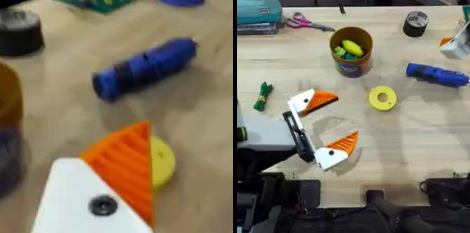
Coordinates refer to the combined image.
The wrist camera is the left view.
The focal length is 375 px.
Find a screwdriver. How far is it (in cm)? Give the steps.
Pixel: (145, 67)
Edge pixels: (139, 52), (152, 84)
Size in pixels = √((152 − 139)² + (84 − 52)²) = 35 px
Physical size ≈ 5.0 cm
Depth = focal length × physical size ÷ size in pixels = 375 × 5.0 ÷ 35 = 53.6 cm
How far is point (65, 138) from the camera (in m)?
0.45
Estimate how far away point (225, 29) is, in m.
0.78
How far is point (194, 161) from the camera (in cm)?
43.7
